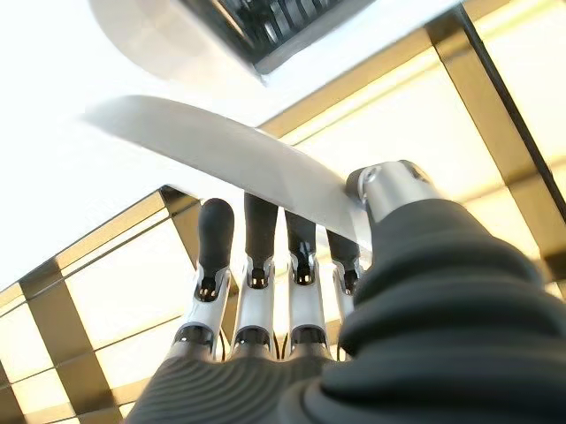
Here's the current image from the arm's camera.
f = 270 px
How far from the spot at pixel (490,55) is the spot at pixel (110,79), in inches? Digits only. 19.5
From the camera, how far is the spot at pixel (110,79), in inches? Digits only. 10.7
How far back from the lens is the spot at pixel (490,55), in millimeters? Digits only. 384
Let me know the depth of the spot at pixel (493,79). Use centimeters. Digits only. 38.8
